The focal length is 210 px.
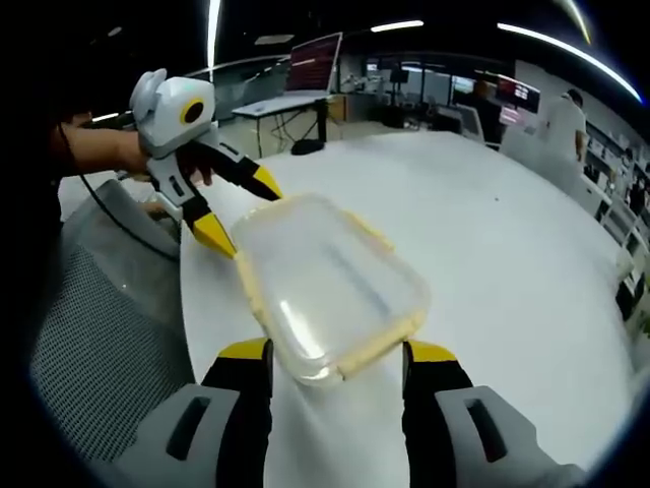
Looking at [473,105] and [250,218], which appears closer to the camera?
[250,218]

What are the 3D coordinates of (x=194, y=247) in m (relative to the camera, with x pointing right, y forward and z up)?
(-0.215, 0.283, -0.001)

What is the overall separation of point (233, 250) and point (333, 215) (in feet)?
0.339

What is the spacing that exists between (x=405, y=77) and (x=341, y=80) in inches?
64.75

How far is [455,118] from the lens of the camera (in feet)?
9.851

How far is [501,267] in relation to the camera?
0.230 meters

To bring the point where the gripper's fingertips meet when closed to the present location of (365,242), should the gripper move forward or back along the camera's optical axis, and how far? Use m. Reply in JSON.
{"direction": "forward", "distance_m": 0.054}

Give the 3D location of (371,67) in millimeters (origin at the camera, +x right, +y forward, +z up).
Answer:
(853, 3540, 4049)

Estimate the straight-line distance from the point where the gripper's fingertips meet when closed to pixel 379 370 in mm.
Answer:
65

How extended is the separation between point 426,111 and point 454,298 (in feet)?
15.494

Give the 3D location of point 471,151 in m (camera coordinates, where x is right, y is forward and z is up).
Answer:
(0.526, 0.636, 0.362)

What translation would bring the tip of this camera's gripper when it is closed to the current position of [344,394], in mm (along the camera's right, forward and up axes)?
(-2, 17, -64)

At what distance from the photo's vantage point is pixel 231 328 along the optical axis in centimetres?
19.0

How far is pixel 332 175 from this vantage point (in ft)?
1.418

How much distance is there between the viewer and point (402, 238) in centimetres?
27.9

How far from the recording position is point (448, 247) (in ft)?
0.865

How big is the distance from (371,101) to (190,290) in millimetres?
5248

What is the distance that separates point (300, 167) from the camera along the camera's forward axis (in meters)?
0.477

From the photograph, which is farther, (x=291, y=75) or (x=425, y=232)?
(x=291, y=75)

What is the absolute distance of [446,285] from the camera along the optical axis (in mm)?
219

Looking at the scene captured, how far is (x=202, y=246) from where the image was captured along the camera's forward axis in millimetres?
283

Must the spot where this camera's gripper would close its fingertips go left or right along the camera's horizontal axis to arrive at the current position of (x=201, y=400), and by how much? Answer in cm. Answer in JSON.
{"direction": "left", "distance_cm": 5.6}

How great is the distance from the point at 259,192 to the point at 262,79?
527.2 cm

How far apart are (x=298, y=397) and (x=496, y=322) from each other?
0.213 metres

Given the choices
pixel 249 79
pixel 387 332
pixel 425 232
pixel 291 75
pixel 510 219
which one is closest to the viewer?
pixel 387 332

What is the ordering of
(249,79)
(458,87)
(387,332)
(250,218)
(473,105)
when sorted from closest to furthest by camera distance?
(387,332) < (250,218) < (473,105) < (458,87) < (249,79)

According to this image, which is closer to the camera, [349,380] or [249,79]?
[349,380]
